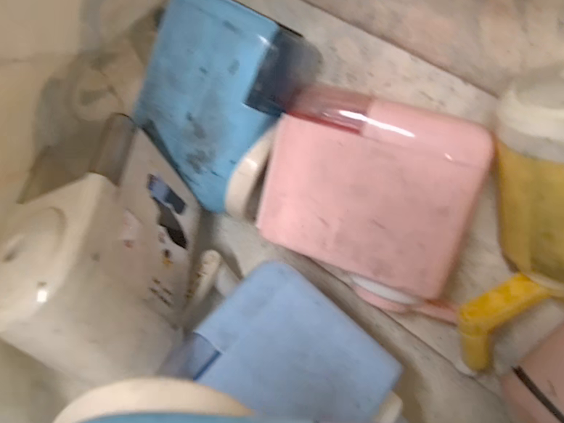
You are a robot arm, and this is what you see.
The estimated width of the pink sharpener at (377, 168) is 8 cm.
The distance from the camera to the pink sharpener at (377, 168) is 18 cm.
